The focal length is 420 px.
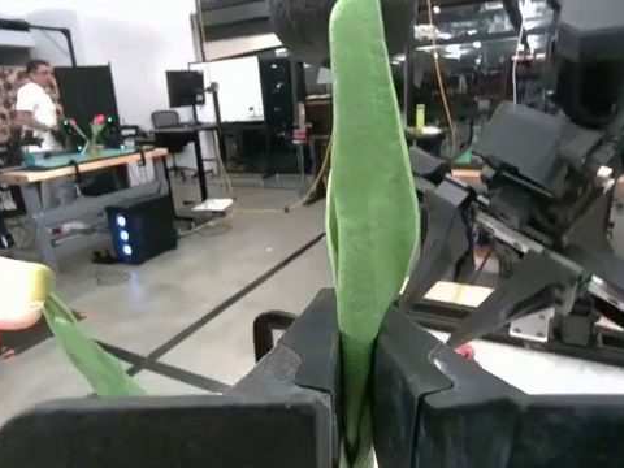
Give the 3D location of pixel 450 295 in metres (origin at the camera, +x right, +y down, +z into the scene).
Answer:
(0.250, 0.112, 0.761)

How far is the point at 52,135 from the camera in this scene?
3139 mm

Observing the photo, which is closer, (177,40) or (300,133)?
(300,133)

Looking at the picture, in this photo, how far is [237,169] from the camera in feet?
18.717

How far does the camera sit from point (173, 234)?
3518mm

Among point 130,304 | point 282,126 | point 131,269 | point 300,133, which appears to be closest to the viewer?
point 130,304

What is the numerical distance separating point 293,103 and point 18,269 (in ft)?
16.833

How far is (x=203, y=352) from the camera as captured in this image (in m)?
2.098

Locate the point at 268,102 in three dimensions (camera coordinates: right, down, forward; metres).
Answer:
(-0.543, -1.636, 5.234)

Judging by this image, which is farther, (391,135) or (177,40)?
(177,40)

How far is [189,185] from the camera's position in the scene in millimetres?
5127

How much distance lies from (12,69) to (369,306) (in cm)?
483.9

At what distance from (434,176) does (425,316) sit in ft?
1.449

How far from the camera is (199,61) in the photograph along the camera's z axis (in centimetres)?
558.7

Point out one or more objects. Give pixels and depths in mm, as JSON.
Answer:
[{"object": "tulip", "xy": [371, 195], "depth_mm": 81}]

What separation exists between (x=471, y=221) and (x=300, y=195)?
4.673 m

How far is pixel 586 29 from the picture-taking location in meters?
0.213

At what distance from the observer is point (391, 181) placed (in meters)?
0.080
